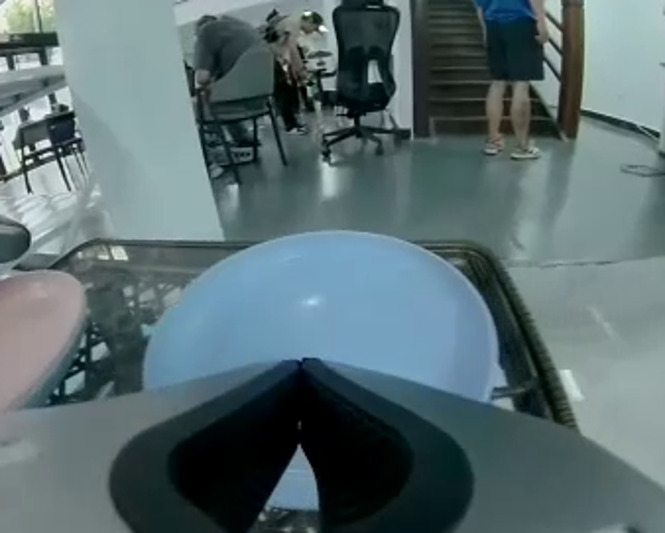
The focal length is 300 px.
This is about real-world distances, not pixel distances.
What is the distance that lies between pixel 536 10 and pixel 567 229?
1.312 metres

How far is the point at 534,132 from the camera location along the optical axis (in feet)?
7.220

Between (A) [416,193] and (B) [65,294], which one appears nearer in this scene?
(B) [65,294]

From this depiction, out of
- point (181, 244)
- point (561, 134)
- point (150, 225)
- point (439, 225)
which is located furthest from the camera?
point (561, 134)

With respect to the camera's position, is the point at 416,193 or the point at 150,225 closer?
the point at 150,225

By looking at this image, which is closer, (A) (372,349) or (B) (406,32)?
(A) (372,349)

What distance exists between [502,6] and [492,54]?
306mm

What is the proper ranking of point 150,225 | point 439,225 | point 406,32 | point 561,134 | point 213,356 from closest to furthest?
point 213,356
point 150,225
point 439,225
point 406,32
point 561,134

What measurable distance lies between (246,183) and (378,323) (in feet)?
5.624

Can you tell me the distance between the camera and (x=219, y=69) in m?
1.410

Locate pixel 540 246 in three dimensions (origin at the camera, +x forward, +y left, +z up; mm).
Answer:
(967, -745, 49)

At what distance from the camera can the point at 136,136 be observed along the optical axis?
58.9cm

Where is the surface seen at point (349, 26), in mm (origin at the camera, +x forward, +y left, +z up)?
(1507, -130, 1492)

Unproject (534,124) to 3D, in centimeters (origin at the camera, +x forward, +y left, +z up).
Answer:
(219.3, -181.7, 118.1)

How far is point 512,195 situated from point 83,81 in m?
1.693

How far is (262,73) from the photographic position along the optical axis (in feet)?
4.825

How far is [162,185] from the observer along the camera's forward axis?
70.3cm

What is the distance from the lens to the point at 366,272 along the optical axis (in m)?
0.288

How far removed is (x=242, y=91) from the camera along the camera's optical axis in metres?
1.464

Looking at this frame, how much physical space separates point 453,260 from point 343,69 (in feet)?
6.248

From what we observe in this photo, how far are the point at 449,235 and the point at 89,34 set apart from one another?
50.11 inches

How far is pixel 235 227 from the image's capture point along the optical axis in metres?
1.317

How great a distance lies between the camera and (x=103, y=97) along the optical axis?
512 mm
